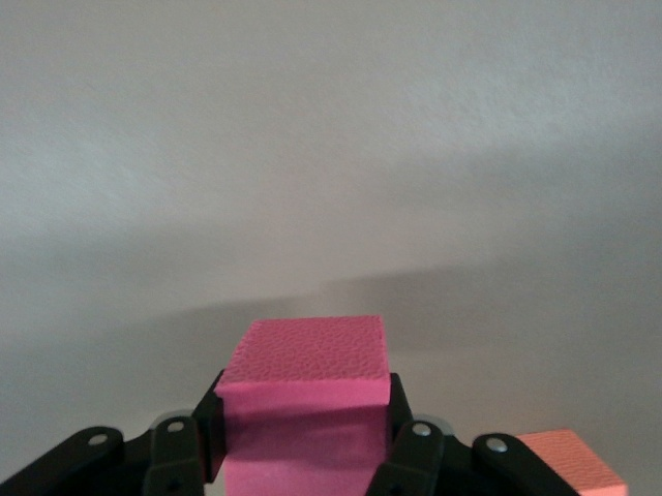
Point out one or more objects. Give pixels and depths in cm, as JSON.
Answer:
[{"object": "red block", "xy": [305, 363], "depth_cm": 14.1}]

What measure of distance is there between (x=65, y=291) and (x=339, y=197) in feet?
0.644

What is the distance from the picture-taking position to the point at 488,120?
0.867 feet

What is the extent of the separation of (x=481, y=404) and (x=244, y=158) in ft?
0.823

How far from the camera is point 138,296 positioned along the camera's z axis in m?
0.273

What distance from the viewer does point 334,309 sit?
0.932 ft

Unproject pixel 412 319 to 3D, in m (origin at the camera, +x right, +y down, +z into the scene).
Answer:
(0.056, 0.049, 0.289)

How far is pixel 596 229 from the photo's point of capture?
0.284 metres

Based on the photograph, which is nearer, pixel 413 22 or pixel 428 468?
pixel 428 468

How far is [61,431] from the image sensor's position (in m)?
0.289

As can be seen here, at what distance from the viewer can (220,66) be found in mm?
248

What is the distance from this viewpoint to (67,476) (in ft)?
0.301

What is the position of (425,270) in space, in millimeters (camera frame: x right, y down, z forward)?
(64, 12, 282)

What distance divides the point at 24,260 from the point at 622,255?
16.38 inches

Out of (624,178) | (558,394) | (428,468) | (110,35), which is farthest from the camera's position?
(558,394)

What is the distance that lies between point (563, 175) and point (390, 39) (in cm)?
14.9

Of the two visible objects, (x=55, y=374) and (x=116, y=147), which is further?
(x=55, y=374)

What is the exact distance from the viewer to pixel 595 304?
0.295 metres
